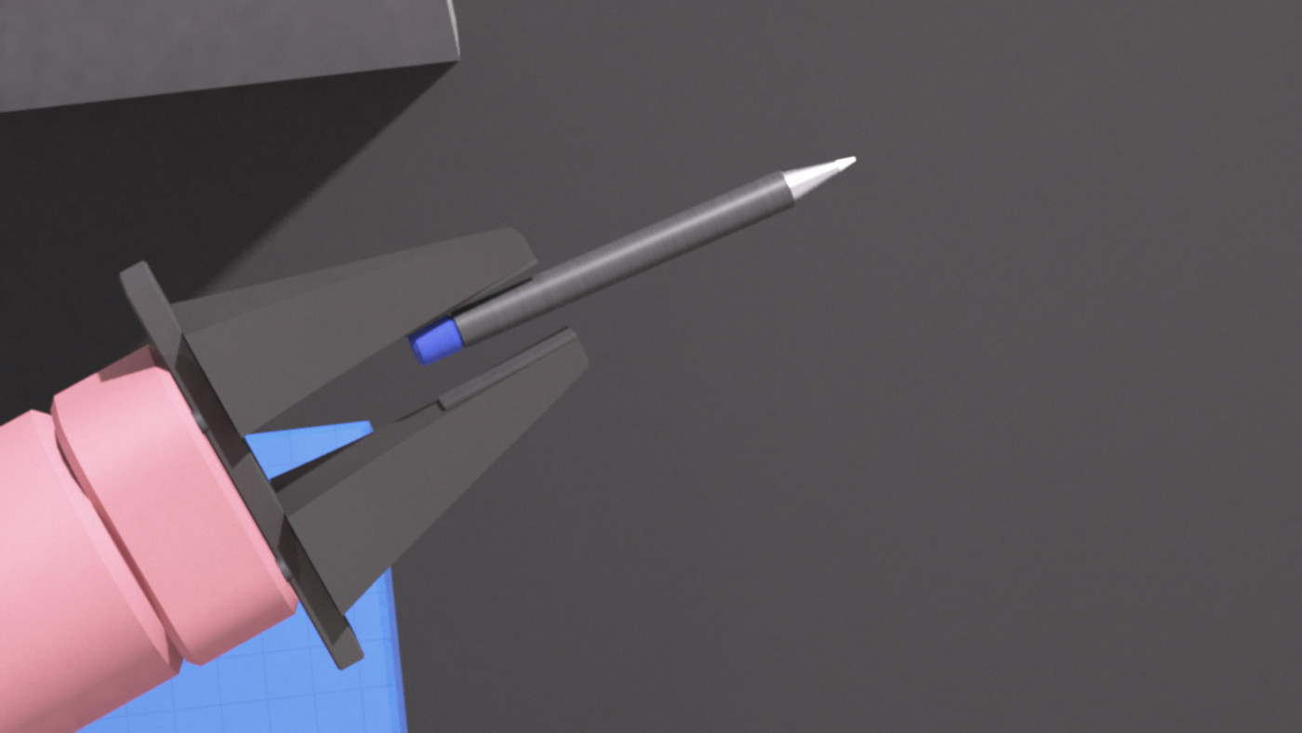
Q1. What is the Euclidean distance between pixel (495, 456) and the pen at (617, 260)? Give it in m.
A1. 0.05

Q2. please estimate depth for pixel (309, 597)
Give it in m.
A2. 0.66

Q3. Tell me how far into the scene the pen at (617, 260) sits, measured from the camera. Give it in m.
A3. 0.67

